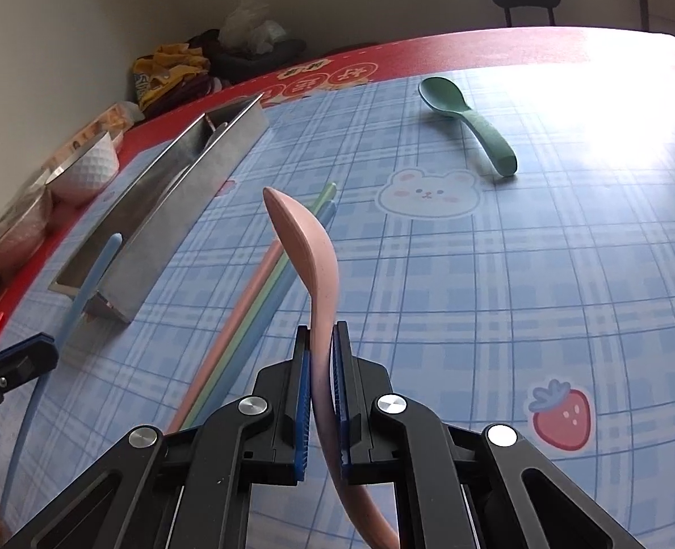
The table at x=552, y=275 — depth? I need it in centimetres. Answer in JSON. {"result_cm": 14.3}
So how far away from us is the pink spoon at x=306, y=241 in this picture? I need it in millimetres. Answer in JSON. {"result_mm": 119}
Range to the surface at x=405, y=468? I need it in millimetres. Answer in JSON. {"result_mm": 65}
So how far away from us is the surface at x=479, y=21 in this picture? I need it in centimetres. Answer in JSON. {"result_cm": 90.5}
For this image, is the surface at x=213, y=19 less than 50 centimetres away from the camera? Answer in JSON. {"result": false}
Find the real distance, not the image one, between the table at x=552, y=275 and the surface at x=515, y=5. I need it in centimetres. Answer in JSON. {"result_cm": 117.2}
